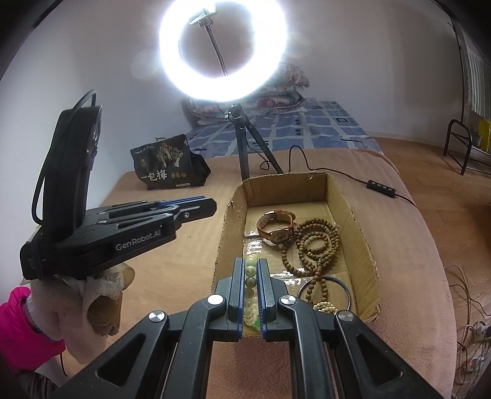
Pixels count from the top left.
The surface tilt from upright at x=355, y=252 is 9°.
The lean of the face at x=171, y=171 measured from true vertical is 16°.
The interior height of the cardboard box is 2.3 inches.
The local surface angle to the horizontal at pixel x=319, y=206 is 4°.
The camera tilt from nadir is 55°.
